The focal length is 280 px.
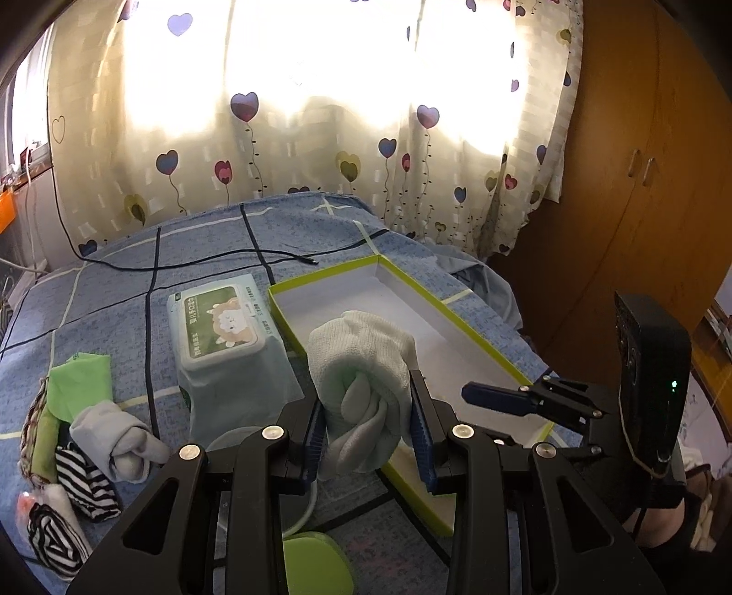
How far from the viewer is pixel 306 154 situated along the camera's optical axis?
0.507 m

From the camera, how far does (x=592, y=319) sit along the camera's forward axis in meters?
0.714

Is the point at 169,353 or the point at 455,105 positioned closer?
the point at 169,353

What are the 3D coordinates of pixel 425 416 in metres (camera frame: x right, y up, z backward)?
(0.020, -0.035, -0.084)

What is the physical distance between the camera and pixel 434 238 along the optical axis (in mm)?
857

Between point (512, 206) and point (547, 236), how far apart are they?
17.5 cm

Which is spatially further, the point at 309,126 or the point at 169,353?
the point at 309,126

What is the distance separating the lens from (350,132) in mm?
527

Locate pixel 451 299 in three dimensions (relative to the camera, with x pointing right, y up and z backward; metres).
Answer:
(0.116, 0.010, -0.360)

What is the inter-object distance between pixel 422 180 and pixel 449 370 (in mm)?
613

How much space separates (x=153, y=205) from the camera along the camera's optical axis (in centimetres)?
39.7

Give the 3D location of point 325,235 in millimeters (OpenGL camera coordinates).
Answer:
(-62, 114, -436)

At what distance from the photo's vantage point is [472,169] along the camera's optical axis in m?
0.694

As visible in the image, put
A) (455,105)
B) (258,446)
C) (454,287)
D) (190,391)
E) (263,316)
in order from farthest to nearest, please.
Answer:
(455,105)
(454,287)
(263,316)
(190,391)
(258,446)

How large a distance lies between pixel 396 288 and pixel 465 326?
0.104m

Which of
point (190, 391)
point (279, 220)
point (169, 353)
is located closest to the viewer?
point (190, 391)

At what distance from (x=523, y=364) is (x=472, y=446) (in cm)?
26.9

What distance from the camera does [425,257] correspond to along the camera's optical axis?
430 millimetres

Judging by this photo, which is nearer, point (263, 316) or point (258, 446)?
point (258, 446)

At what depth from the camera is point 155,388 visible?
8.03 inches

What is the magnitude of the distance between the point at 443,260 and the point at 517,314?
27.6 cm

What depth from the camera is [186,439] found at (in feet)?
0.589

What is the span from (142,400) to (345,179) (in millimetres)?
603
